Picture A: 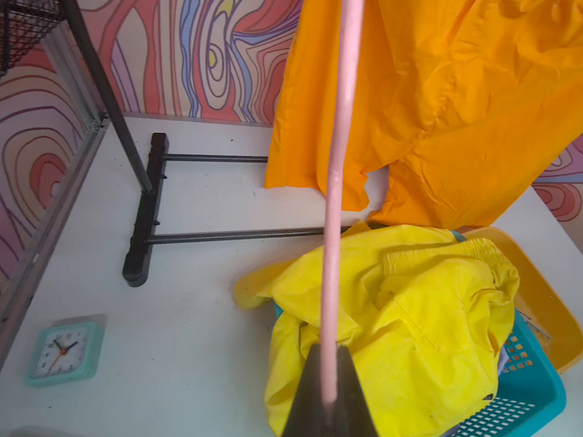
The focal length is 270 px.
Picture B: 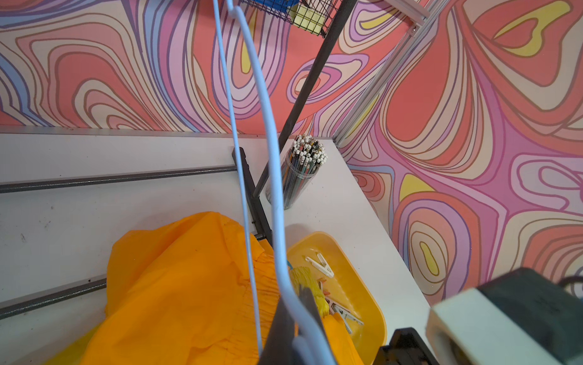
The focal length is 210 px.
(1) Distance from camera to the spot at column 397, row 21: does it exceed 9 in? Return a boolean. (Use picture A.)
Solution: True
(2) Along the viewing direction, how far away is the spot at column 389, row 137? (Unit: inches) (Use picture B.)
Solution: About 28.5 in
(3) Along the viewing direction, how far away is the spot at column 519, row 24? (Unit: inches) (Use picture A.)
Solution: About 10.9 in
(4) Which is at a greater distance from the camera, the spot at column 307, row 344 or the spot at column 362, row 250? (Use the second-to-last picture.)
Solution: The spot at column 362, row 250
